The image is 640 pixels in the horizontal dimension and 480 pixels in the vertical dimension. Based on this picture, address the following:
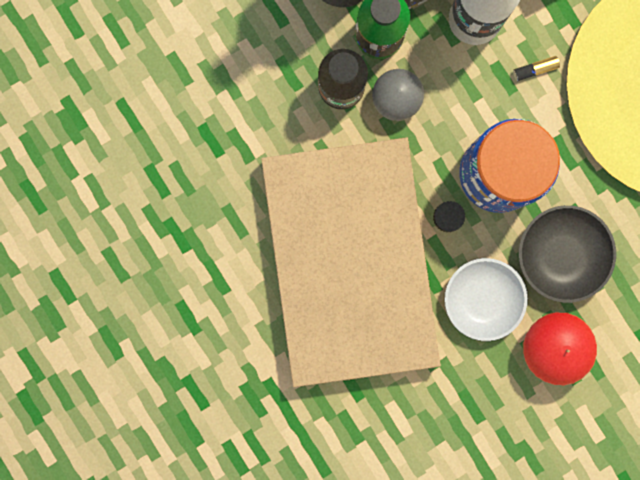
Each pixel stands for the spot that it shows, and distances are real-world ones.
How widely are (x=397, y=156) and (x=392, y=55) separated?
0.122m

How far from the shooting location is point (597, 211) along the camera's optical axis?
136.8cm

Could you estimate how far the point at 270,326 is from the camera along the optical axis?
136.4 centimetres

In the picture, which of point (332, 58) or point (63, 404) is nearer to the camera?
point (332, 58)

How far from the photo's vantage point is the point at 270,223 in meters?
1.332

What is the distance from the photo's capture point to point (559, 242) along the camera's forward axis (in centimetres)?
136.3

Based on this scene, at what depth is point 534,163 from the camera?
122.6cm

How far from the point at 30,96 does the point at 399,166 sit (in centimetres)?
41.9

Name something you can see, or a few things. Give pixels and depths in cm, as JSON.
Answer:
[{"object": "bottle", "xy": [342, 78], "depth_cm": 125.1}, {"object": "box", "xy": [350, 262], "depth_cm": 133.0}]

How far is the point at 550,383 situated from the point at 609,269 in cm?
14.1

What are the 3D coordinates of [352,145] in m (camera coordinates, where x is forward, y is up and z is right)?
(1.335, 0.103, 0.035)

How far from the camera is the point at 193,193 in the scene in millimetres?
1369

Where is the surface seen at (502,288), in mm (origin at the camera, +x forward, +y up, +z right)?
(1361, -54, 202)

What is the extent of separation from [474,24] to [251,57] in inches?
10.09

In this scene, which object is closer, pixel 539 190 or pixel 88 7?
pixel 539 190

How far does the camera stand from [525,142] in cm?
122.6

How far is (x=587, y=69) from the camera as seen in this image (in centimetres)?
136.1
